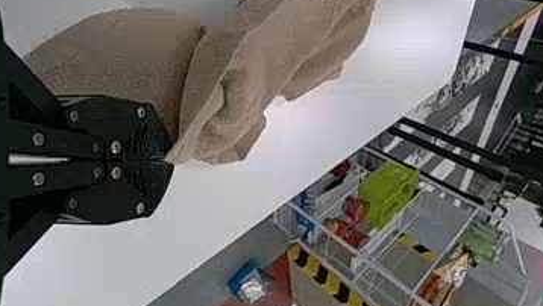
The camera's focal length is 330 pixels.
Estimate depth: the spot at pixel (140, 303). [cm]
It's roughly 44.4 centimetres from the lens.
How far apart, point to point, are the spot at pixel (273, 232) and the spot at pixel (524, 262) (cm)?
approx 175.6 centimetres
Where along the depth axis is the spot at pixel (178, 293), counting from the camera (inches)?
Roughly 69.6 inches from the viewpoint.
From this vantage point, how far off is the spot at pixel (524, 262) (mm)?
Estimated at 2189 millimetres.
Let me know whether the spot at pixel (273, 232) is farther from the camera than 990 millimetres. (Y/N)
Y.
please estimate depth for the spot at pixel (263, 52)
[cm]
It's 35.5 centimetres away.
